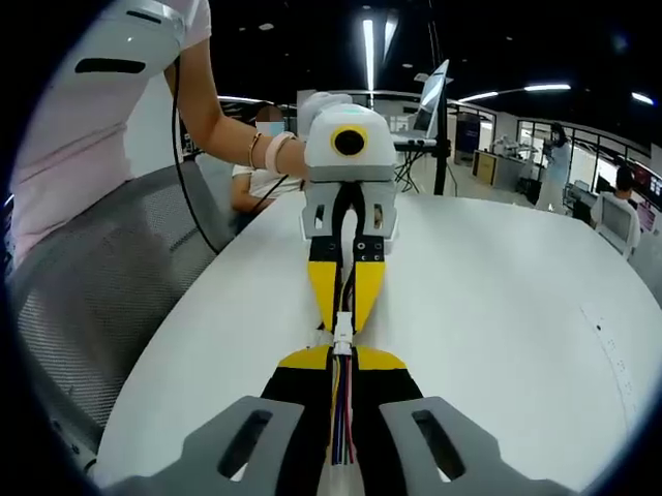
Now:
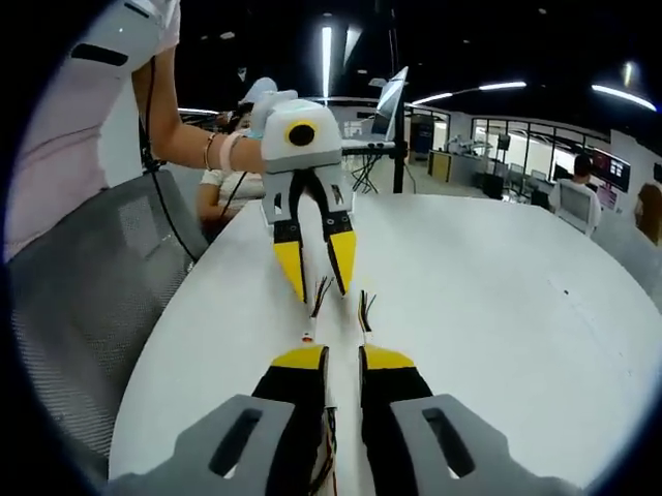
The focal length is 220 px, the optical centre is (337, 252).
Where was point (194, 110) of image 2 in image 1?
[236, 98]
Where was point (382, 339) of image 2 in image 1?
hidden
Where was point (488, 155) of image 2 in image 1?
[533, 160]
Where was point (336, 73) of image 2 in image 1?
[380, 67]
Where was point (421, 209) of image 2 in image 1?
[460, 215]
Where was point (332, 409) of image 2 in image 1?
hidden
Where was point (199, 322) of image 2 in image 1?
[211, 316]
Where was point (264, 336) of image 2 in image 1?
[270, 339]
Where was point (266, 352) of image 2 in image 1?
[269, 357]
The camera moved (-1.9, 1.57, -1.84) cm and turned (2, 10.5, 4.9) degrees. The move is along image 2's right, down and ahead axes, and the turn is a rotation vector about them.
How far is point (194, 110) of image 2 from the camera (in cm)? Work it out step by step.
Same point in image 1: (236, 98)
Lens distortion: too large to triangulate
Depth ≈ 370.7 cm
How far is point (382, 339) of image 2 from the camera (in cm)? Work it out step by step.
Same point in image 1: hidden, so can't triangulate
Depth ≈ 19.0 cm
